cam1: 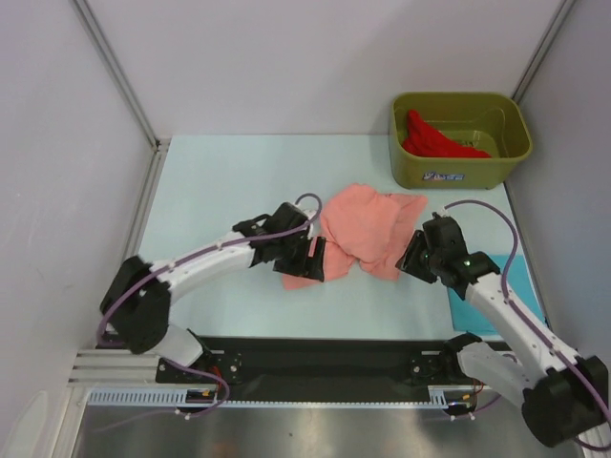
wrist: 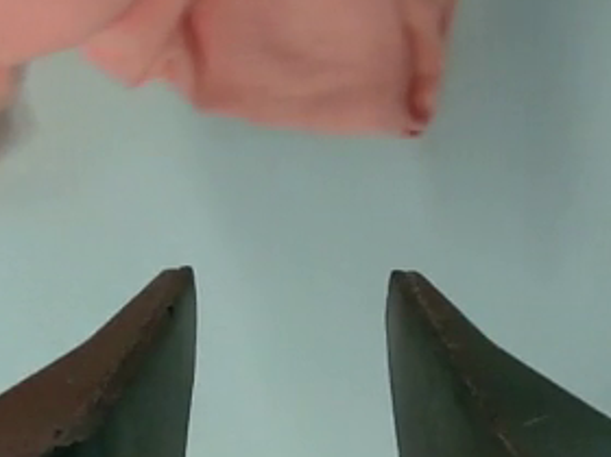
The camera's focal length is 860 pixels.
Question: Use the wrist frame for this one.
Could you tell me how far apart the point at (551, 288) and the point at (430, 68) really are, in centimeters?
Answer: 7.0 centimetres

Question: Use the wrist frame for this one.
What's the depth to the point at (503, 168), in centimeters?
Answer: 22.8 centimetres

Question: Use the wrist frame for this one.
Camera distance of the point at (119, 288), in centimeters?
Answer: 28.8 centimetres

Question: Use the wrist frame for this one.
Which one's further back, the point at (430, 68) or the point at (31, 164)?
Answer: The point at (31, 164)

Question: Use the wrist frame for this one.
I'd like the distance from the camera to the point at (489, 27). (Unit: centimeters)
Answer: 21.8 centimetres

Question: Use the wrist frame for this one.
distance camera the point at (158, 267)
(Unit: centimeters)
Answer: 28.0 centimetres

